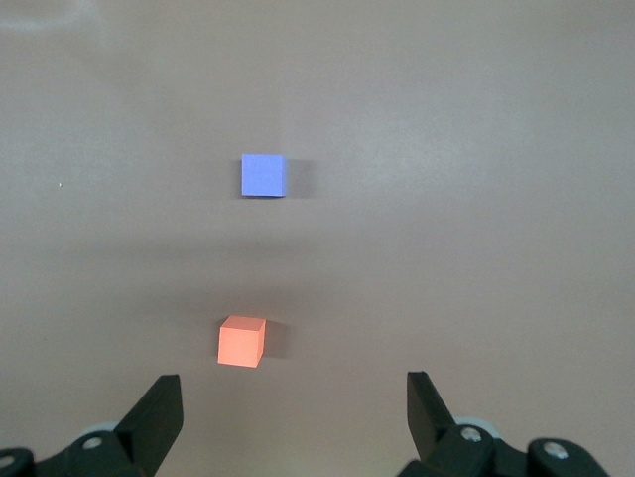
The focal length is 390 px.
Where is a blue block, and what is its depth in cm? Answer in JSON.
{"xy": [263, 169], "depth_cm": 56.1}
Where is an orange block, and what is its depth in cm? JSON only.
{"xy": [241, 340], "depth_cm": 60.0}
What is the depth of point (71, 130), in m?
0.628
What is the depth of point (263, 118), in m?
0.613
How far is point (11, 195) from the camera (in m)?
0.646
